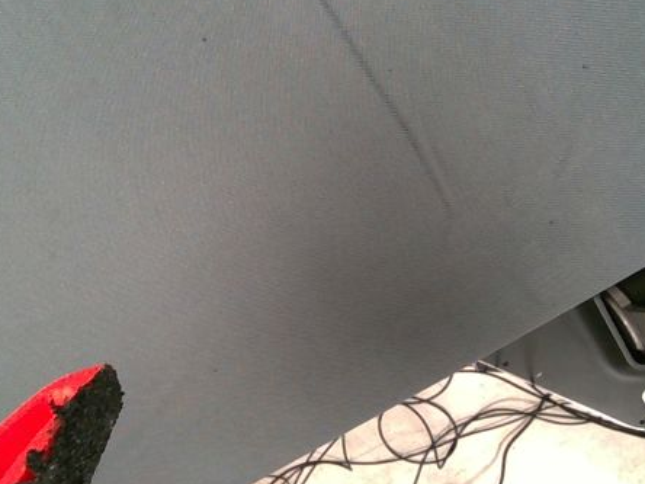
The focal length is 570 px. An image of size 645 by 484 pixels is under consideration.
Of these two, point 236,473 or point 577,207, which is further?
point 236,473

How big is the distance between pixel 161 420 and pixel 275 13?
0.603 feet

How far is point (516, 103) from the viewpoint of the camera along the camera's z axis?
217mm

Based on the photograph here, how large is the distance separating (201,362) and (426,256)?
110 mm

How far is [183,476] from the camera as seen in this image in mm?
272

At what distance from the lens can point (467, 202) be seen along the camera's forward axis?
0.230 m

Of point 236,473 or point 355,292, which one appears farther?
point 236,473

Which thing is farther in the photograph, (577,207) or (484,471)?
(484,471)

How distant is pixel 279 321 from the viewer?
9.71 inches

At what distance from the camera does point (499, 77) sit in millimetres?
214

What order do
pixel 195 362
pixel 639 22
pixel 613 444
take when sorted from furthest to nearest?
pixel 613 444, pixel 195 362, pixel 639 22

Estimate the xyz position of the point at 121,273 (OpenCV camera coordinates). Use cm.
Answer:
(-8.4, 1.4, 24.0)

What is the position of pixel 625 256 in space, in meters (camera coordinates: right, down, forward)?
(0.130, 0.006, 0.235)

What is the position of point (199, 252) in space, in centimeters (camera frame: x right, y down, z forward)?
(-5.1, 0.4, 23.7)

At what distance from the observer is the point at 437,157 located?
0.224m

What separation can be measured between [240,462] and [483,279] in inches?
5.67

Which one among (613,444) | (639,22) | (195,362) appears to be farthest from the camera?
(613,444)

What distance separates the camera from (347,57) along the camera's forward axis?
0.213m

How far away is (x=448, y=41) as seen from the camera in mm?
210

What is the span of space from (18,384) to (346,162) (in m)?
0.178

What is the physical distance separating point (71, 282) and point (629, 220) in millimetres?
236

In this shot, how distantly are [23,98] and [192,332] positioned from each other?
4.45 inches

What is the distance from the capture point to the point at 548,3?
8.11 inches
